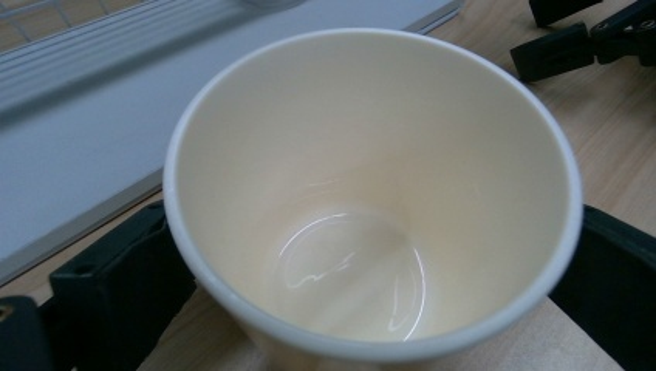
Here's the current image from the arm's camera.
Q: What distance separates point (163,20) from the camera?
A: 23.3 cm.
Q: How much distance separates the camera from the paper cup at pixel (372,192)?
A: 13.9 cm.
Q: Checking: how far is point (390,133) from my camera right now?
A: 11.5 cm.
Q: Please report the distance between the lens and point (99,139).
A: 17.2 cm.
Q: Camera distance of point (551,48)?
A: 19.3 cm.
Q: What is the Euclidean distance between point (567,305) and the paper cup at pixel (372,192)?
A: 7.7 cm.
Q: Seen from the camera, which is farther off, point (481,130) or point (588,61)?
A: Point (588,61).
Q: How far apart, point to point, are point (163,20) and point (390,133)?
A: 20.5 cm.
